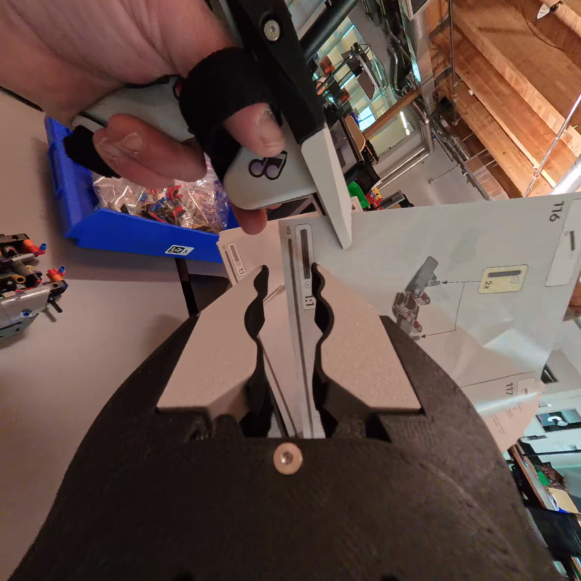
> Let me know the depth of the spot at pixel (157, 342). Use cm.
36.1 cm
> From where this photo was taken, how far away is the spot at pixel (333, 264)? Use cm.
15.2 cm
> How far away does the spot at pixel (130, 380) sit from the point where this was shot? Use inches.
2.7 in
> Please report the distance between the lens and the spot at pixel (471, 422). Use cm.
6.0 cm
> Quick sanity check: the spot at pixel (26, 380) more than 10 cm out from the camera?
yes
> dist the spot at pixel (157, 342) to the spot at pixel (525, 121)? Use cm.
635.1 cm
